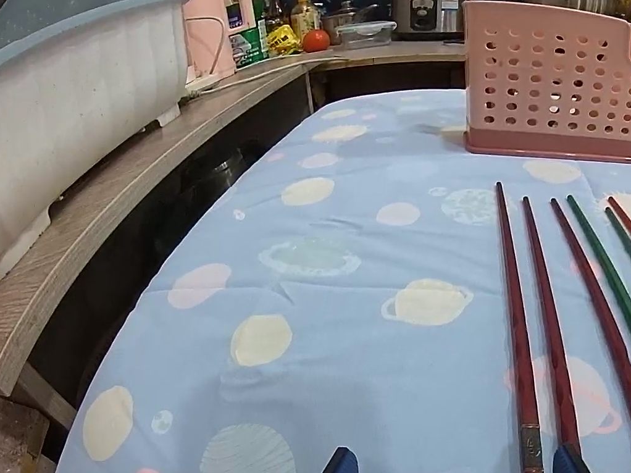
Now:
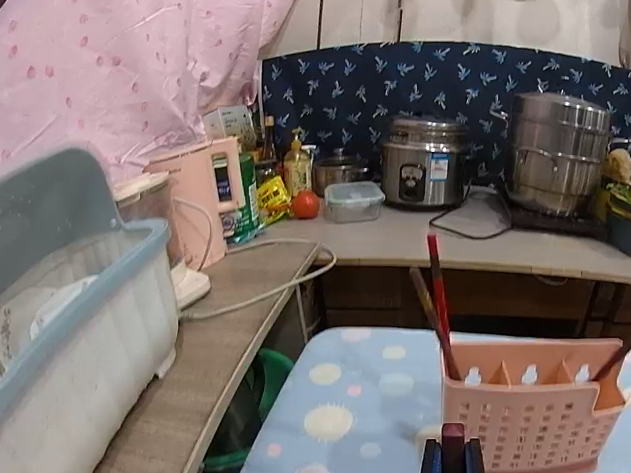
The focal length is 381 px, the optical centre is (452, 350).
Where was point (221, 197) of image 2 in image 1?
[232, 24]
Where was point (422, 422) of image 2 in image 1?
[445, 124]
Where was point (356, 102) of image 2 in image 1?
out of view
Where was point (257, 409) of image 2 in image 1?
hidden
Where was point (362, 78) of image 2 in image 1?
out of view
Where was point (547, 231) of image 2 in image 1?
hidden
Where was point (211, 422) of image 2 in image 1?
[209, 122]
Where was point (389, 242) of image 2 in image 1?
[403, 50]
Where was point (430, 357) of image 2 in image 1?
[448, 97]
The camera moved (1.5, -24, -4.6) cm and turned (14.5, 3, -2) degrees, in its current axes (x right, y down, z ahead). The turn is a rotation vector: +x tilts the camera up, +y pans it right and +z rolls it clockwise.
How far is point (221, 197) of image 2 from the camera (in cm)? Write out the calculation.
In image 1: (232, 24)
Lens distortion: too large to triangulate
Estimated depth ≈ 66.7 cm
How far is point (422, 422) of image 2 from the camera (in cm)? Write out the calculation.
In image 1: (445, 124)
Lens distortion: too large to triangulate
Estimated depth ≈ 46.4 cm
